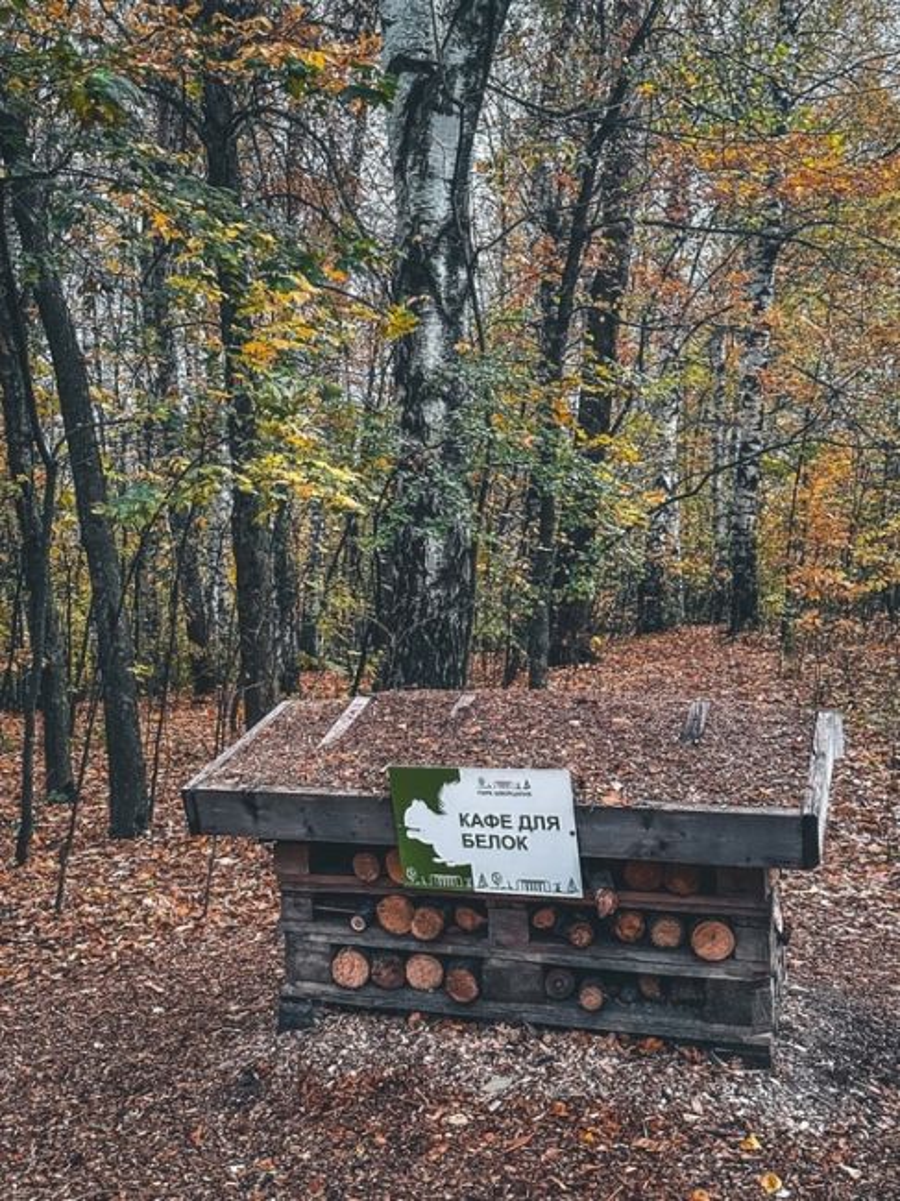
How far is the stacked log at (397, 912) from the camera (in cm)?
379.3
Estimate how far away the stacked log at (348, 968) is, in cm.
389.2
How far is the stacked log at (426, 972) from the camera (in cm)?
380.1
